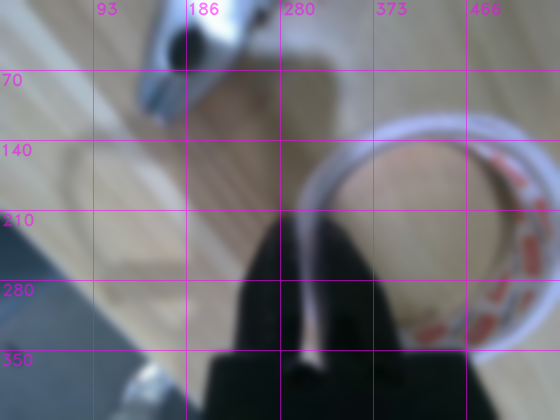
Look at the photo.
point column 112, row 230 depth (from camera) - 110mm
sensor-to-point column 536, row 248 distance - 112mm
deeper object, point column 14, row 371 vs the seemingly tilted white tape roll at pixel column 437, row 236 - Point column 14, row 371
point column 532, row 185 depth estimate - 106mm
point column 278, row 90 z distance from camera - 102mm
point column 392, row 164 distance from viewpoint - 109mm
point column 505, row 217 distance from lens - 116mm
